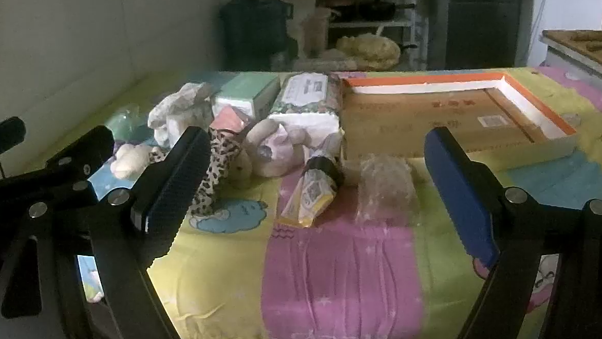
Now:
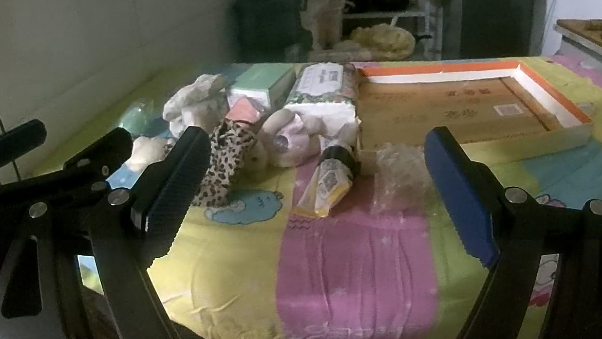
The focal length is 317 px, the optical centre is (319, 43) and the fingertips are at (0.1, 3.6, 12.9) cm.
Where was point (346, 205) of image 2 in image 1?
[330, 215]
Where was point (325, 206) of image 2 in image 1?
[309, 215]
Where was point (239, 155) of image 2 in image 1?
[223, 164]
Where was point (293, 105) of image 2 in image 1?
[277, 115]
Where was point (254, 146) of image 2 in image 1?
[238, 155]
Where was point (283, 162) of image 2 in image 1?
[267, 171]
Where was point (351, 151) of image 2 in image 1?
[334, 162]
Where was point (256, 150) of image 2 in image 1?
[240, 159]
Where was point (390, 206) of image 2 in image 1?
[374, 216]
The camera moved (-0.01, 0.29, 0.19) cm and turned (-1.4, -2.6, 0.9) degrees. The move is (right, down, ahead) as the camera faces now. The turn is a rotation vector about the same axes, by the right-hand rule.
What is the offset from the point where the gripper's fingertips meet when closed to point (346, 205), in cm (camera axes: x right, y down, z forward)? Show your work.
Same point in image 1: (330, 215)
Lens distortion: too large to triangulate
Estimated depth ≈ 26.6 cm
Right of the camera ≈ 2.5 cm
Down from the camera ≈ 15.0 cm
Offset = (right, down, depth) - fingertips = (2.5, 15.0, 26.6) - (0.1, 3.6, 12.9) = (2.4, 11.4, 13.7) cm
Would the fingertips close on that exact spot? no
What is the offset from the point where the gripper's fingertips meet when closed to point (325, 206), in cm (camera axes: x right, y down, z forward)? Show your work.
Same point in image 1: (309, 215)
Lens distortion: too large to triangulate
Estimated depth ≈ 24.7 cm
Right of the camera ≈ 0.5 cm
Down from the camera ≈ 13.9 cm
Offset = (right, down, depth) - fingertips = (0.5, 13.9, 24.7) - (0.1, 3.6, 12.9) = (0.4, 10.3, 11.8) cm
Would the fingertips close on that exact spot? no
